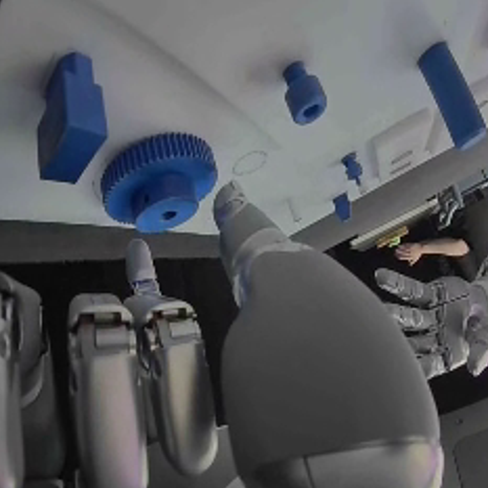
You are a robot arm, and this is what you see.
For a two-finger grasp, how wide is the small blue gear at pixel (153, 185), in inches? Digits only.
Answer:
2.1
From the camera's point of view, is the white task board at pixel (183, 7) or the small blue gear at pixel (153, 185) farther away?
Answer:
small blue gear
